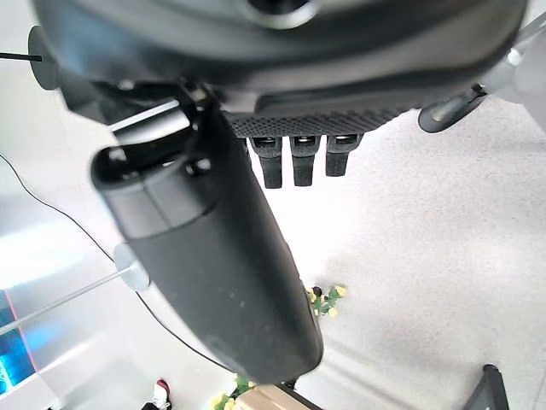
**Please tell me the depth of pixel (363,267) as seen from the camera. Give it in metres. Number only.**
0.715

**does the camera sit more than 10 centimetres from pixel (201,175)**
No

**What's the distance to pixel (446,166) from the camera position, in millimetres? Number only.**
579

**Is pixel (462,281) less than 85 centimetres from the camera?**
Yes

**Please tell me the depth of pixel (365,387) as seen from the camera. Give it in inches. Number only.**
31.3

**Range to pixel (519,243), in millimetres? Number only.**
550

